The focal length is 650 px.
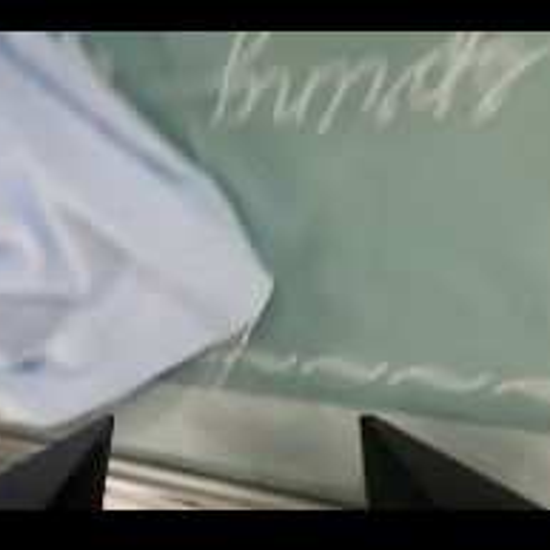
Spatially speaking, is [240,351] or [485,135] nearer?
[485,135]

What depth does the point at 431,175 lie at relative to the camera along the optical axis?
21.4 cm

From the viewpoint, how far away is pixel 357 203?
22.8 centimetres

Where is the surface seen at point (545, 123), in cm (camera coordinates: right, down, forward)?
(7.7, -4.3, 19.6)

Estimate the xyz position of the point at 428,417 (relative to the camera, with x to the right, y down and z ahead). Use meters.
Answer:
(0.061, 0.057, 0.262)

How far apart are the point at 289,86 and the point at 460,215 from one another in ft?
0.228

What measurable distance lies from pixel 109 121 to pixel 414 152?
11.1 cm

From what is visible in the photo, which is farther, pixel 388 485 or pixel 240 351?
pixel 240 351

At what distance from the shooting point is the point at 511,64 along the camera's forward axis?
0.631ft

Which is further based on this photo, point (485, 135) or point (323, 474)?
point (323, 474)

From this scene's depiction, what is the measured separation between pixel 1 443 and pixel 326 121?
0.819ft

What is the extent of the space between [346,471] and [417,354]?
0.075m

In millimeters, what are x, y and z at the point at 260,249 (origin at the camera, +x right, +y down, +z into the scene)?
(-6, -10, 251)

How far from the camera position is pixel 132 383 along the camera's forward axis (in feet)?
0.931

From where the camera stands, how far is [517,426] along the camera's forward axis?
250mm

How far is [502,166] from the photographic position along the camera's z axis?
206mm

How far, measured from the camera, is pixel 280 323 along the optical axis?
10.43 inches

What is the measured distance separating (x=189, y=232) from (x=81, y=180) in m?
0.048

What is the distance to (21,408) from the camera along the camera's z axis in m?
0.301

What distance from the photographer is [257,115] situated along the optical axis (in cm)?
22.5

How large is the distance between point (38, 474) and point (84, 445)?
2.0cm
